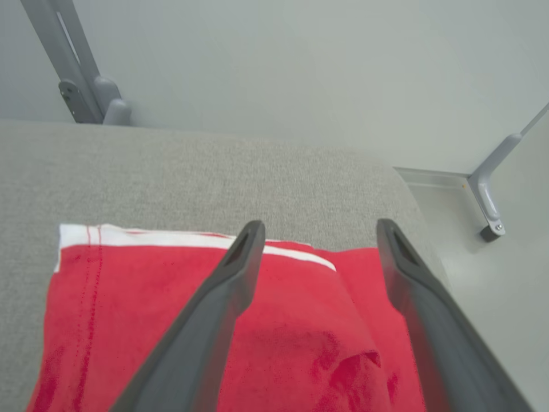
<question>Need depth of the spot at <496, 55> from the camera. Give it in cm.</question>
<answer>47.6 cm</answer>
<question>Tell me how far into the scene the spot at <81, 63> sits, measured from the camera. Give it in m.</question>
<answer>0.517 m</answer>
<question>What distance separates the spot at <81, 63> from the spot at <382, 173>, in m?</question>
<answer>0.546 m</answer>
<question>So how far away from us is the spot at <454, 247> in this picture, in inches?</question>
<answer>31.2 in</answer>
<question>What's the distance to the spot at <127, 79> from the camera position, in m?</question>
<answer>0.543 m</answer>
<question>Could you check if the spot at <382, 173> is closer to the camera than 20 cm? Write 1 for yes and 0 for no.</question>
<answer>0</answer>
